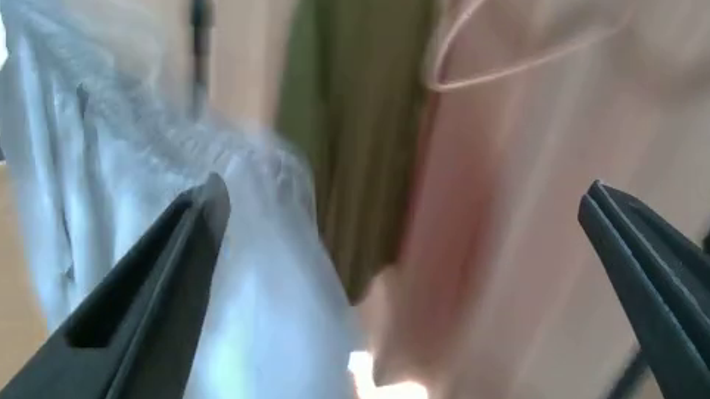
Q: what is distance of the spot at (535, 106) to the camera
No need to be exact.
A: Approximately 68 centimeters
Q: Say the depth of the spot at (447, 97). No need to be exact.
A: Approximately 74 centimeters
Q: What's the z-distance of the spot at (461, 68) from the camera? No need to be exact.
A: Approximately 71 centimeters
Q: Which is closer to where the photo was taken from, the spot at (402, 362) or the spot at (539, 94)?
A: The spot at (539, 94)
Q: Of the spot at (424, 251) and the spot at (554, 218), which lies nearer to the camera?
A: The spot at (554, 218)
